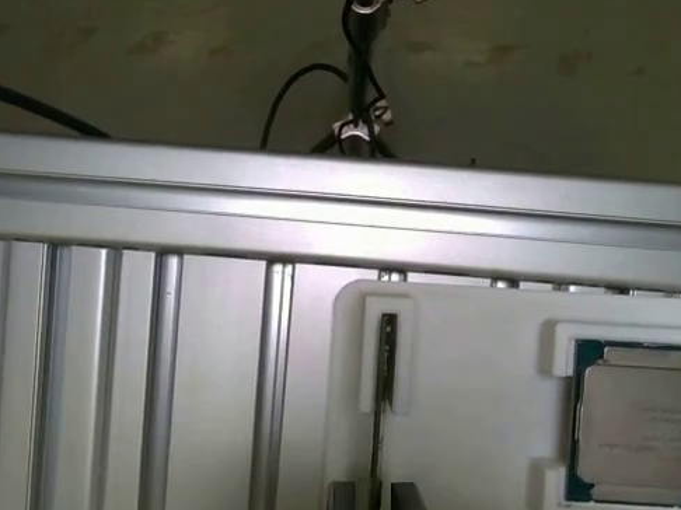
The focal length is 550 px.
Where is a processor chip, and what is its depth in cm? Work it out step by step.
Position in the image: (645, 398)
Edges: (637, 504), (648, 344)
Size in pixels = sqrt((648 - 637)**2 + (504 - 344)**2) = 160 px
Actual size ~ 5.1 cm
Depth = focal length * actual size / size in pixels = 550 * 5.1 / 160 = 17.5 cm
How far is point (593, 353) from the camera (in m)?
0.176
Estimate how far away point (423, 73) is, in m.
1.052
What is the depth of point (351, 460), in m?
0.190
